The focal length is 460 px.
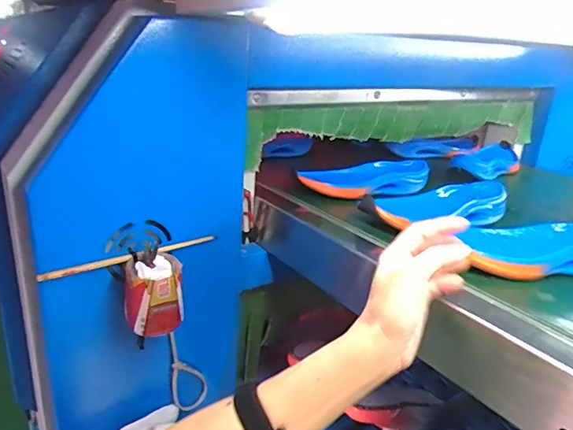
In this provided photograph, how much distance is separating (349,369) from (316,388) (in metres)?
0.030

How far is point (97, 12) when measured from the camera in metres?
0.579

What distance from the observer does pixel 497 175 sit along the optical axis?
0.918 meters

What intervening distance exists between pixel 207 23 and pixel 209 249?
0.298 metres

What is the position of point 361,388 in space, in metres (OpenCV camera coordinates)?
(0.059, 0.137, 0.369)

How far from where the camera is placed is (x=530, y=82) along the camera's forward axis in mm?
1030

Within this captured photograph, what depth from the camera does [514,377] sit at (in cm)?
86.6

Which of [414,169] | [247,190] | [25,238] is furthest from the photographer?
[414,169]

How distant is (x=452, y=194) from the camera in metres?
0.721

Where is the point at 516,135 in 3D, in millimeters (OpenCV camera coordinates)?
(519, -181, 1077)

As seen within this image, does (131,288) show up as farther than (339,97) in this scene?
No

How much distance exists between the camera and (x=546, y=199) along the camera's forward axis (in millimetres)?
1135

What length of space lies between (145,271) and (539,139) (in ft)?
3.160

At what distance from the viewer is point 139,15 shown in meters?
0.545

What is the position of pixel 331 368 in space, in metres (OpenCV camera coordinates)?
(0.035, 0.121, 0.368)

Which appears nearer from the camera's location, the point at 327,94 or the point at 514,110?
the point at 327,94

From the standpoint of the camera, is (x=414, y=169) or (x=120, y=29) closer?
(x=120, y=29)

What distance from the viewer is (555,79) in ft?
3.396

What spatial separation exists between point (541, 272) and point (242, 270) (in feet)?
1.278

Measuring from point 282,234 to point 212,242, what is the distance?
0.149m

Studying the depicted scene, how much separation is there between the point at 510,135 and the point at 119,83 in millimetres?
891

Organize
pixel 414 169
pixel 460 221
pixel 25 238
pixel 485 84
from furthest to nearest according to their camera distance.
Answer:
pixel 485 84, pixel 414 169, pixel 25 238, pixel 460 221

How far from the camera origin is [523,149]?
1098mm
